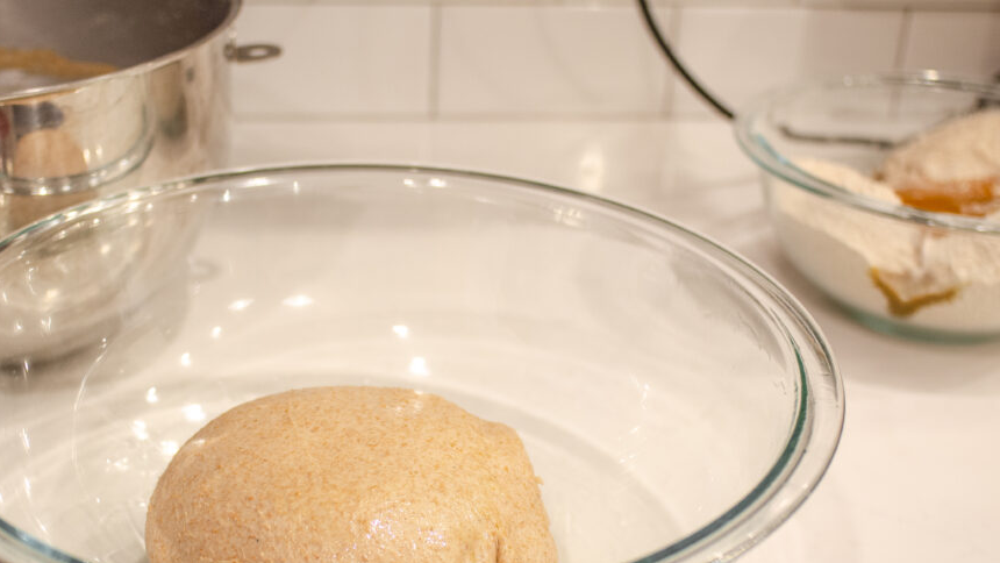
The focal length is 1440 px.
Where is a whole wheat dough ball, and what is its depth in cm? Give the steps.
Position in the image: (352, 526)
Edges: (149, 507), (552, 543)
Apparent size = √((552 - 149)² + (543 - 507)²) = 405 px
Physical size ≈ 12.4 cm
Depth = focal length × physical size / apparent size = 1440 × 12.4 / 405 = 44.1 cm
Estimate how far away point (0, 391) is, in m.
0.485
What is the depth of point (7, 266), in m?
0.488
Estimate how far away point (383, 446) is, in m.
0.460
